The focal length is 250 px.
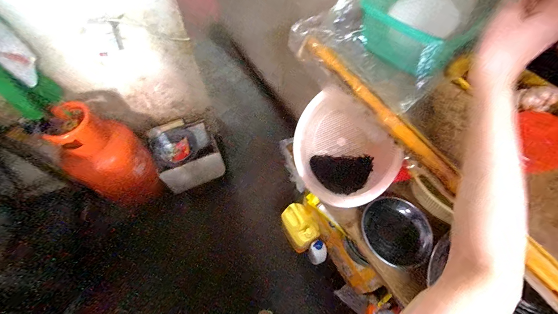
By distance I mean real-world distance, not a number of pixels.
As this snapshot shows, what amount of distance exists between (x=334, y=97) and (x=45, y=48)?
3.173 ft

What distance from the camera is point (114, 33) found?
930 mm

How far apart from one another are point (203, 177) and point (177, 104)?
1.390 ft

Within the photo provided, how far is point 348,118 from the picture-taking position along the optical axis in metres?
0.75

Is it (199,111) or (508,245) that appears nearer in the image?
(508,245)

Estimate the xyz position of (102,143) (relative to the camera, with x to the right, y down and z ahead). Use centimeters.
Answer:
(-75.3, -5.9, 108.4)

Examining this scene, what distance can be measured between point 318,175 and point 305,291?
0.77m

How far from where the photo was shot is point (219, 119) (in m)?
1.56

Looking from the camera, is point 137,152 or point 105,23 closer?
point 105,23

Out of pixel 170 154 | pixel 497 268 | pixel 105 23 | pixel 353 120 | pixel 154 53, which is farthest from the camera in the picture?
pixel 170 154

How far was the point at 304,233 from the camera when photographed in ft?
3.80

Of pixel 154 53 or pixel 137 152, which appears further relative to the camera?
pixel 137 152

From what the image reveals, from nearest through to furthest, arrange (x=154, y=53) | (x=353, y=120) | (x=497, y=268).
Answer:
(x=497, y=268) → (x=353, y=120) → (x=154, y=53)

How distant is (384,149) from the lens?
743 mm

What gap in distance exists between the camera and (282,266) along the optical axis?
1.35 metres

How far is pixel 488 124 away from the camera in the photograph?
0.914 ft

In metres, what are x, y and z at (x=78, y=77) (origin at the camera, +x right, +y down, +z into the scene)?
(-0.778, -0.306, 0.984)

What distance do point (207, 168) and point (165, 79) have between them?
50.6 centimetres

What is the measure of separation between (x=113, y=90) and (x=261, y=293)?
119.8 centimetres

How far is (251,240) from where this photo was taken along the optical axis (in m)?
1.50

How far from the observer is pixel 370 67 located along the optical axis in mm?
471

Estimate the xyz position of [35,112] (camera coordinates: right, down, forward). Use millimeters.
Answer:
(-959, -176, 1003)

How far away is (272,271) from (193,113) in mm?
976
